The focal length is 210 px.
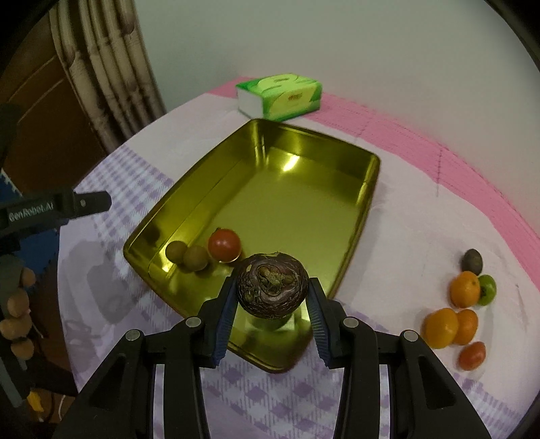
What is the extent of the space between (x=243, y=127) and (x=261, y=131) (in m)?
0.03

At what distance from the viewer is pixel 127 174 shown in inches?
11.43

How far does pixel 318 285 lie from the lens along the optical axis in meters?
0.10

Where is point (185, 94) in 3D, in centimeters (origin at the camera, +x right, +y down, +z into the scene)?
(-38.2, -60.2, 73.7)

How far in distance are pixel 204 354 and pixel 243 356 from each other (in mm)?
61

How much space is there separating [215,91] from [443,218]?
22.55 inches

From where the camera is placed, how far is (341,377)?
5.34 inches

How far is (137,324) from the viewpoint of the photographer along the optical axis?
0.543 feet

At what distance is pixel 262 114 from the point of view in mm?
307

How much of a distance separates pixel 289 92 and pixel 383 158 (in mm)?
187

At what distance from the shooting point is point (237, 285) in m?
0.11

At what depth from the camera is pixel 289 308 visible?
0.345 ft

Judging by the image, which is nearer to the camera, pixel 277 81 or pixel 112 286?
pixel 112 286

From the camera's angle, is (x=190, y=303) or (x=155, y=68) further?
(x=155, y=68)

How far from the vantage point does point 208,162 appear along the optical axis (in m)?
0.22

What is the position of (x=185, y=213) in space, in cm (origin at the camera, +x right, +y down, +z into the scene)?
(-9.7, -1.7, 22.2)

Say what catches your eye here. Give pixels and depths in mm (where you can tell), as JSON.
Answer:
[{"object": "red tomato", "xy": [223, 245], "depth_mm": 180}, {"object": "green fruit", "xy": [487, 289]}, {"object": "gold tin tray", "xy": [287, 203], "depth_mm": 232}, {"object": "green tissue box", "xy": [280, 96], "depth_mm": 291}, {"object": "dark purple-brown round fruit", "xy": [272, 287], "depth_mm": 106}]

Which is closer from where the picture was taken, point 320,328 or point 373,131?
point 320,328
